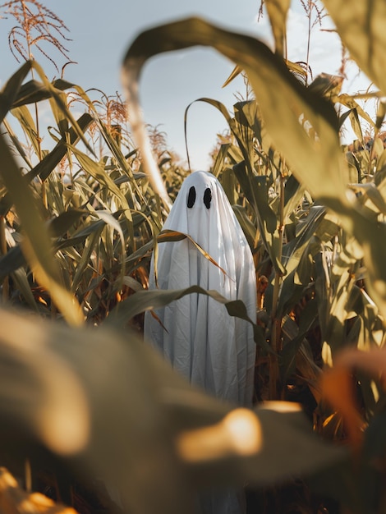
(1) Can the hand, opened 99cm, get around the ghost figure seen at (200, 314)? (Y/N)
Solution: Y
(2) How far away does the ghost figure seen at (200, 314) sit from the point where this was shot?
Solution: 268cm
